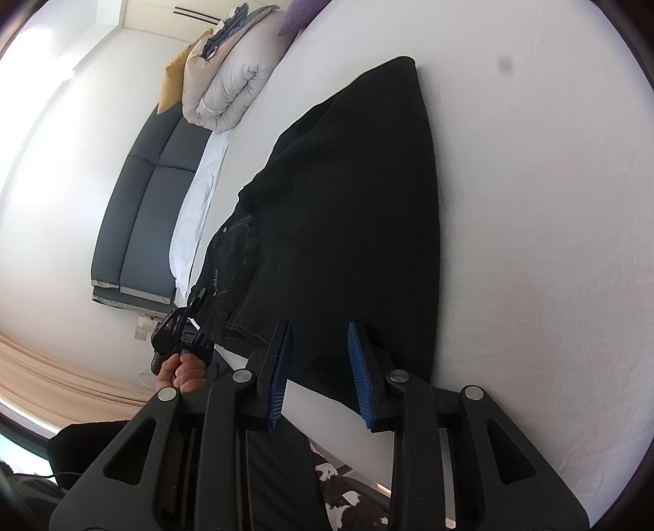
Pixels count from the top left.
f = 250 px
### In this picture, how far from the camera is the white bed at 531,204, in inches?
around 3.1 inches

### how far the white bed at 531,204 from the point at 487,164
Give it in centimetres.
around 3.2 centimetres

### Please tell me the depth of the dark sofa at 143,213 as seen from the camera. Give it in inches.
around 52.3 inches

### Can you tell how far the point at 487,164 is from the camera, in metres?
around 0.098 metres

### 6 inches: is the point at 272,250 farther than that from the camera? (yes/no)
yes

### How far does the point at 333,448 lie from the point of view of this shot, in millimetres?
around 136 millimetres

